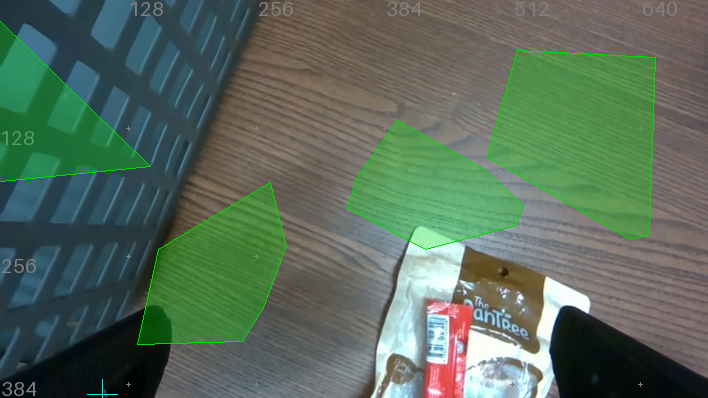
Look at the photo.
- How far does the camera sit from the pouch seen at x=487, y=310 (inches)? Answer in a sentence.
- The camera is 10.6 in from the pouch seen at x=487, y=310.
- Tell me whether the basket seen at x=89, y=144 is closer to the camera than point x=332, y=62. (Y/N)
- Y
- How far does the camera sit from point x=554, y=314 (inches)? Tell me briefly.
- About 10.9 in from the camera.
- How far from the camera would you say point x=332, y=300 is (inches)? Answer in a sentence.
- Point x=332, y=300 sits about 11.4 in away.
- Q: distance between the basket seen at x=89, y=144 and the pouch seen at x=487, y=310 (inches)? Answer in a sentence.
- The distance is about 10.4 in.
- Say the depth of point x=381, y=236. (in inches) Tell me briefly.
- Maybe 11.6 in.
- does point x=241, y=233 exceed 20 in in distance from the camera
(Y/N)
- N
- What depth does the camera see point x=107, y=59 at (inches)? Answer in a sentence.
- I'd say 5.7 in.
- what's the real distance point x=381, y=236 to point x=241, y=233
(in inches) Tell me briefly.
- Roughly 4.5 in.
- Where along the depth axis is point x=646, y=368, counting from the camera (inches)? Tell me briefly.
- About 2.5 in.
